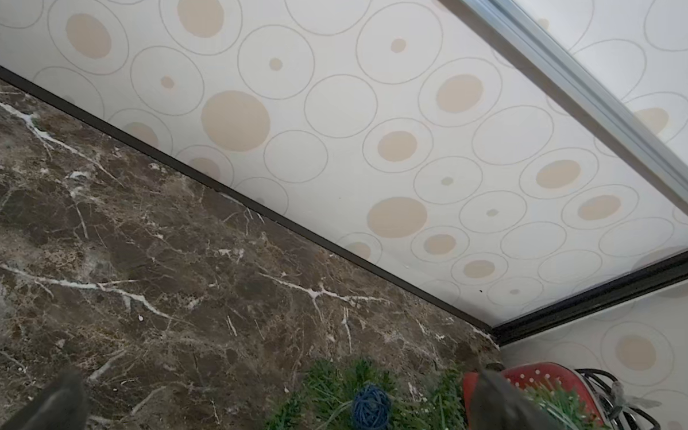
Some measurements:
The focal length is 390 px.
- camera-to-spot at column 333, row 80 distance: 51.7 cm
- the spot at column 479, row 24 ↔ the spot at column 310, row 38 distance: 19.9 cm
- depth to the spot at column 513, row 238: 77.5 cm
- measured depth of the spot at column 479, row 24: 47.3 cm
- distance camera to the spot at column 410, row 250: 79.6 cm
